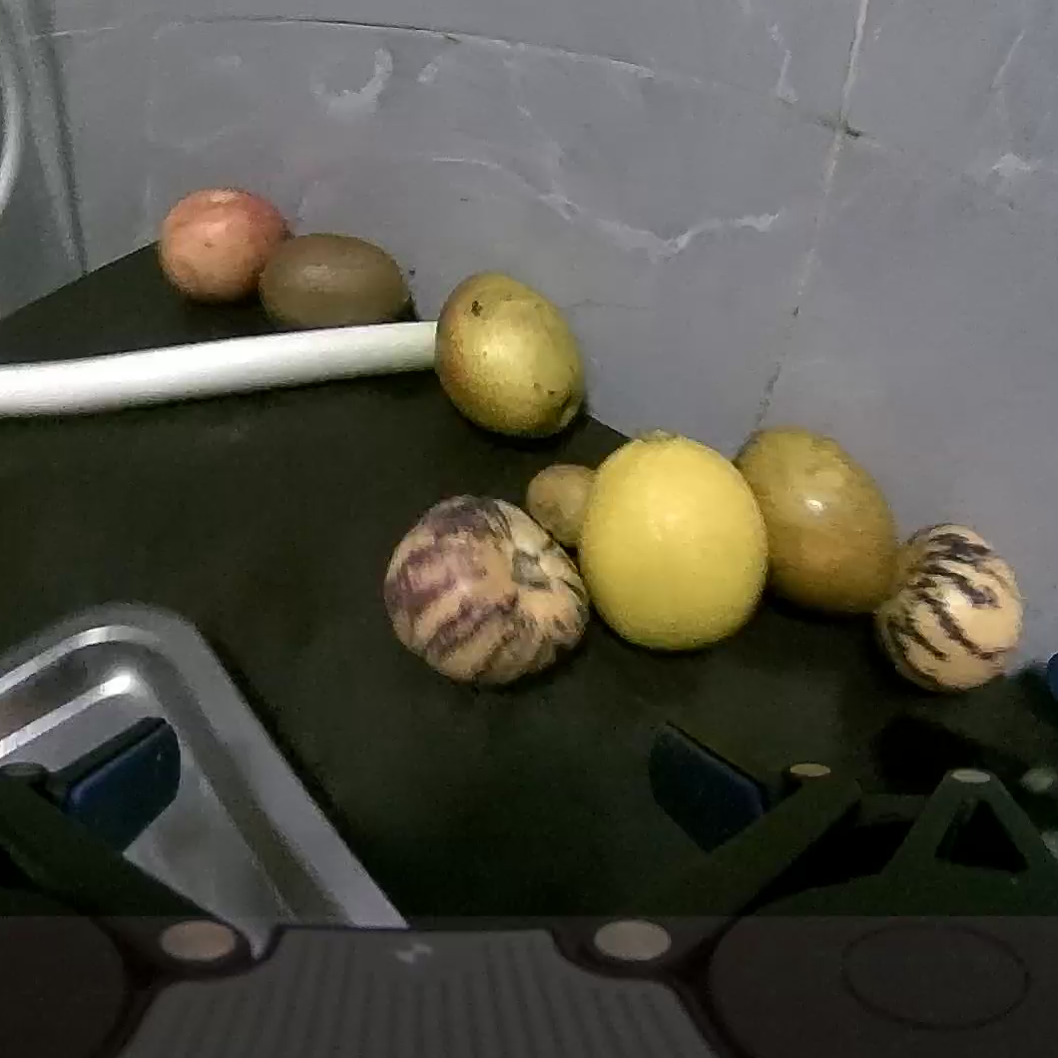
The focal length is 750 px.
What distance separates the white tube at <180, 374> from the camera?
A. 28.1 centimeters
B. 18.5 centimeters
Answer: A.
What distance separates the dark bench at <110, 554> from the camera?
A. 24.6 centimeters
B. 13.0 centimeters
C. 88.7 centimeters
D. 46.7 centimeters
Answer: A.
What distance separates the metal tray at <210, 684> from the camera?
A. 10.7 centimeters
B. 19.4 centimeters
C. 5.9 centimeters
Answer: B.
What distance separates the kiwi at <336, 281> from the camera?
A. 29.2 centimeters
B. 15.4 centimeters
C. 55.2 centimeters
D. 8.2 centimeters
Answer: A.
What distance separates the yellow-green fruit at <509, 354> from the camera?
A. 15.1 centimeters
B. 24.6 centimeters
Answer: B.
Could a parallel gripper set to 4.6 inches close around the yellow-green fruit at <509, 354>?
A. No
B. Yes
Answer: B.
